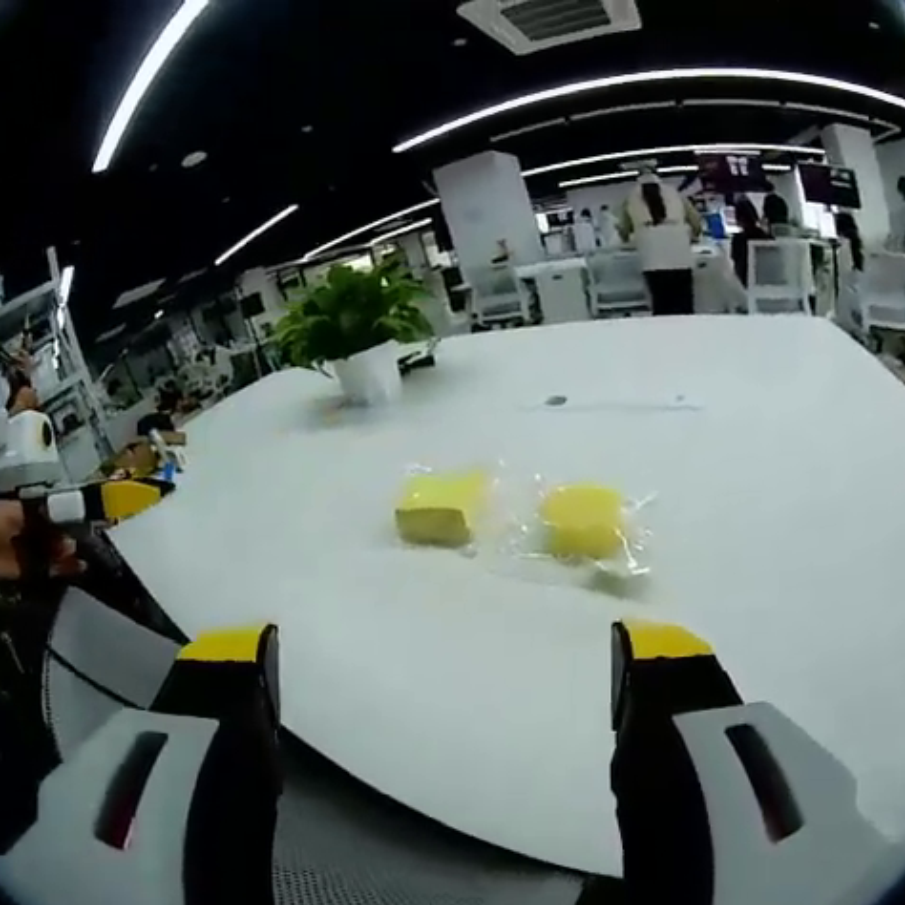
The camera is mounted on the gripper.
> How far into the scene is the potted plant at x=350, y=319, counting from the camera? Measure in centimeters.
81 cm from the camera.
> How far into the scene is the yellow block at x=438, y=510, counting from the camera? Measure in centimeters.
41 cm from the camera.
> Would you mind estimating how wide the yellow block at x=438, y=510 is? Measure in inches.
That'd be about 4 in.
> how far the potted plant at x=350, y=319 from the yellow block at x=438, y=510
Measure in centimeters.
Approximately 56 cm.
